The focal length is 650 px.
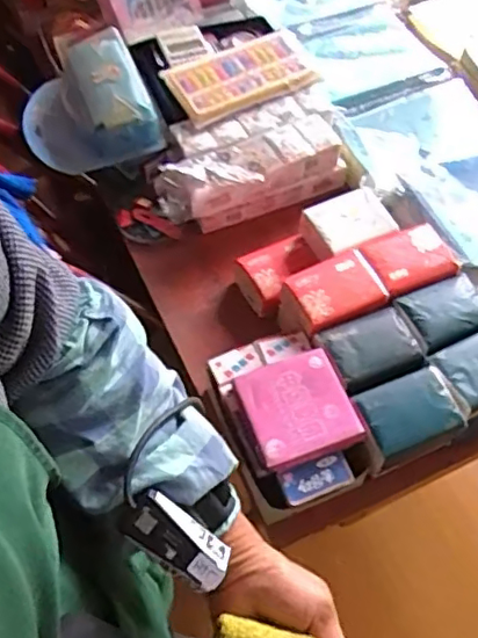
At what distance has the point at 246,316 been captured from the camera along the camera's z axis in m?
0.96

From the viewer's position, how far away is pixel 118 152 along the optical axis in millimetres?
1016

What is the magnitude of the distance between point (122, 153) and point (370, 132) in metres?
0.39

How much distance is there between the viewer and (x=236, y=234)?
1038mm

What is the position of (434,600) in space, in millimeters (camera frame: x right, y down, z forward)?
(394, 568, 1302)

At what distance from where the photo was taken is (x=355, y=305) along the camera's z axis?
85.6 cm

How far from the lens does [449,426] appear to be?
790 mm

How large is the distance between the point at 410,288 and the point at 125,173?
0.49 meters

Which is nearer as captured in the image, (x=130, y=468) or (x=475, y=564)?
(x=130, y=468)

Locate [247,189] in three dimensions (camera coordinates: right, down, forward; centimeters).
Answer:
(1.3, -19.4, 98.2)

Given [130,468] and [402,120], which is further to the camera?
[402,120]

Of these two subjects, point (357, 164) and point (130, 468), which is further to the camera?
point (357, 164)

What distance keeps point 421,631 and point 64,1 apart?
4.444 ft

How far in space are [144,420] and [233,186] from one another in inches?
23.83

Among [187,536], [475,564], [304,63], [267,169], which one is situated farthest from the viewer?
[475,564]

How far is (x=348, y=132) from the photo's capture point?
1.04 meters

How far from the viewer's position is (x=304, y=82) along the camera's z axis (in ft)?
3.46

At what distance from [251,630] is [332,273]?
1.784 ft

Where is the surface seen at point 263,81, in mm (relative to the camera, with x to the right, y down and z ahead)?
(40, -377, 1045)

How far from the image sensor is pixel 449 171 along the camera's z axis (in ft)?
3.40

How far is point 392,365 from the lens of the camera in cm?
82.5

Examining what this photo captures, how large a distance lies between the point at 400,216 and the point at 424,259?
0.08m

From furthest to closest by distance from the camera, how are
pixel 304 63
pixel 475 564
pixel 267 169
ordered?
pixel 475 564, pixel 304 63, pixel 267 169
